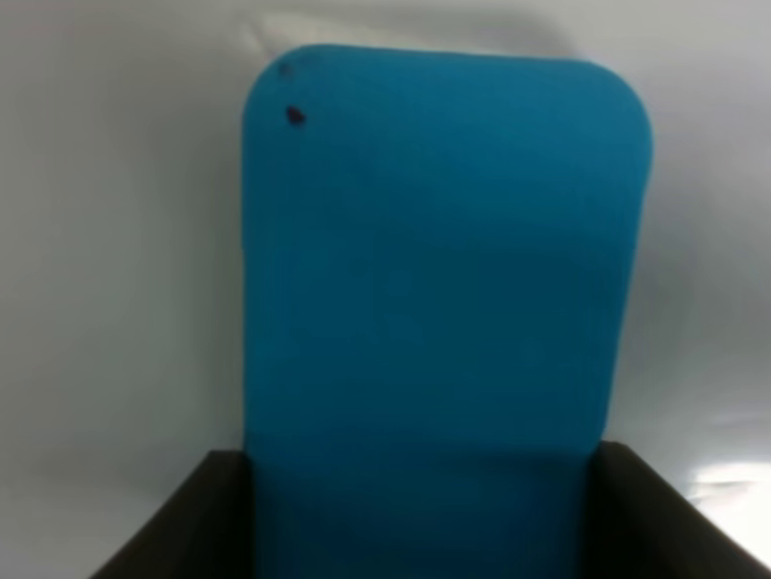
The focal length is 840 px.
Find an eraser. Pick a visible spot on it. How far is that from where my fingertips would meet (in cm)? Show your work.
Where the fingertips would meet: at (419, 537), depth ≈ 12.0 cm
Eraser: at (432, 329), depth ≈ 10.7 cm
Ahead = object depth - fingertip depth = 10.7 - 12.0 = -1.3 cm
Right of the fingertips ≈ 0.1 cm
Down from the fingertips ≈ -3.0 cm
Straight-line distance = sqrt(ahead^2 + right^2 + down^2) = sqrt((-1.3)^2 + 0.1^2 + (-3.0)^2) = 3.3 cm
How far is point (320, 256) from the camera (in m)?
0.104
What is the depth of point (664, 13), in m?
0.116
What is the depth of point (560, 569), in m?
0.116
